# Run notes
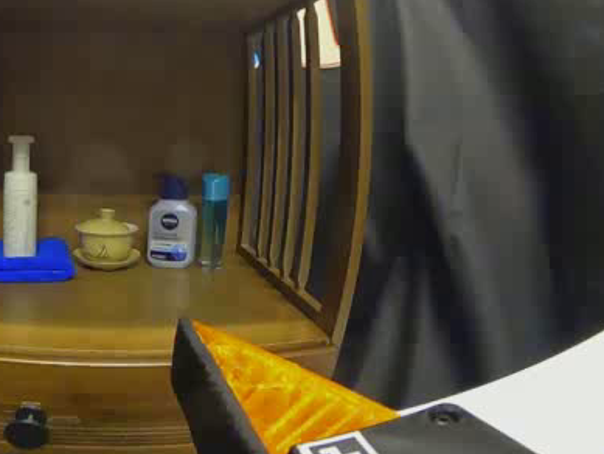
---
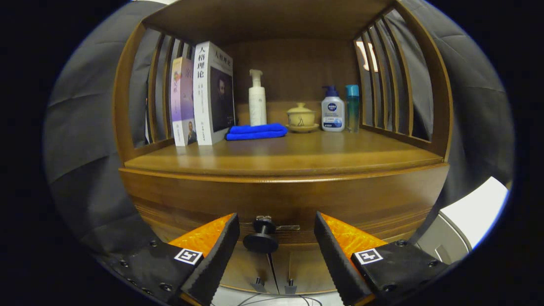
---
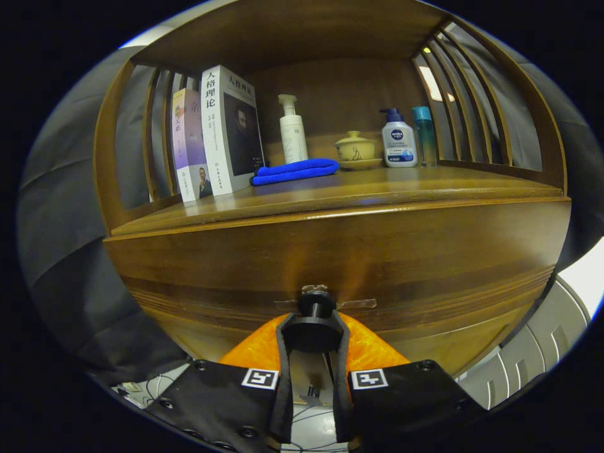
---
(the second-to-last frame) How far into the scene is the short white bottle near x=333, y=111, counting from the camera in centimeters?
37 cm
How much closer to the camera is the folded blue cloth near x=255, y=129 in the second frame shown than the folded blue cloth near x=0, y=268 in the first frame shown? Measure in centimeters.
16 cm
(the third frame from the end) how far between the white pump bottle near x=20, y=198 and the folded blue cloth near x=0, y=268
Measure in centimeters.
11 cm
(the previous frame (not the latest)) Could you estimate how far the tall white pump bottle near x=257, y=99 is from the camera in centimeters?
38 cm
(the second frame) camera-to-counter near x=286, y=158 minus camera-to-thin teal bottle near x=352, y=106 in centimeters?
-15 cm
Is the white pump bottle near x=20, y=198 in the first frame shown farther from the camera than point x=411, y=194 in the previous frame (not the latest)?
yes
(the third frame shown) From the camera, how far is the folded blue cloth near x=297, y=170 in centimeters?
30 cm
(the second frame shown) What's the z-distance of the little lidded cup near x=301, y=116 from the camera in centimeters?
36 cm
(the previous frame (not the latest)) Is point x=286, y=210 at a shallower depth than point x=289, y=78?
yes
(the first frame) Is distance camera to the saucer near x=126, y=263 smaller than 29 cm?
no
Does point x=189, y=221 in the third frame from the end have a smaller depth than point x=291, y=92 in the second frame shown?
no
